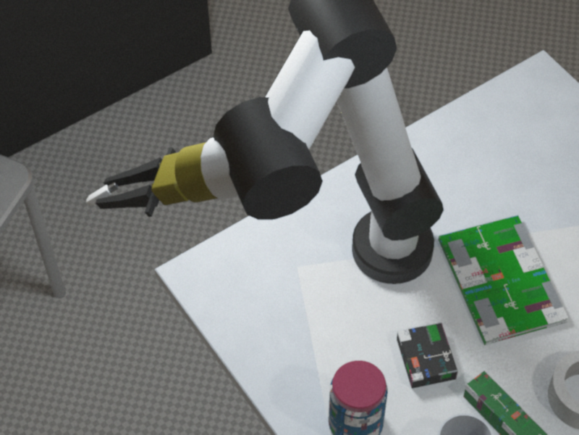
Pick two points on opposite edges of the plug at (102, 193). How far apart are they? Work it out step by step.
Actual span ≈ 4.6 cm
Edge pixels: (87, 203), (116, 185)
Span in the image = √((116 - 87)² + (203 - 185)²) = 34 px
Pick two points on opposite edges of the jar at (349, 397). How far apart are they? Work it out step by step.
Actual span ≈ 8.0 cm
Edge pixels: (329, 397), (386, 397)
Span in the image = 386 - 329 = 57 px
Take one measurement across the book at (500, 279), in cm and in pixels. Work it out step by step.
Actual span ≈ 14.2 cm
Edge pixels: (463, 296), (541, 262)
Span in the image = √((541 - 463)² + (296 - 262)²) = 85 px
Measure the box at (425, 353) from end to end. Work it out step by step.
Actual span ≈ 9.1 cm
Edge pixels: (418, 327), (435, 383)
Span in the image = √((435 - 418)² + (383 - 327)²) = 59 px
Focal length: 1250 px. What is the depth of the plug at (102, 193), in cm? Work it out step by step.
Depth = focal length · actual span / span in the image = 1250 · 4.6 / 34 = 169.1 cm
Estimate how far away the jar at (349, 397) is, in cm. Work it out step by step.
Depth = focal length · actual span / span in the image = 1250 · 8.0 / 57 = 175.4 cm
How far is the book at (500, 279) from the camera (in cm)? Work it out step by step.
Depth = focal length · actual span / span in the image = 1250 · 14.2 / 85 = 208.8 cm
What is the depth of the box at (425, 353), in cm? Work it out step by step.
Depth = focal length · actual span / span in the image = 1250 · 9.1 / 59 = 192.8 cm
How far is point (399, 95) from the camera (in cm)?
319.4
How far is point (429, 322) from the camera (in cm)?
194.7
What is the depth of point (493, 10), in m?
3.357
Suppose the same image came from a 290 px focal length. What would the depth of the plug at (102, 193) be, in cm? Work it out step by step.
Depth = focal length · actual span / span in the image = 290 · 4.6 / 34 = 39.2 cm
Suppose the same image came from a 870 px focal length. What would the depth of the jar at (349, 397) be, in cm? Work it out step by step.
Depth = focal length · actual span / span in the image = 870 · 8.0 / 57 = 122.1 cm
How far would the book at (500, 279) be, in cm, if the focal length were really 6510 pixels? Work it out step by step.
Depth = focal length · actual span / span in the image = 6510 · 14.2 / 85 = 1087.6 cm
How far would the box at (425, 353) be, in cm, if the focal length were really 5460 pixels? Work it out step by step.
Depth = focal length · actual span / span in the image = 5460 · 9.1 / 59 = 842.1 cm
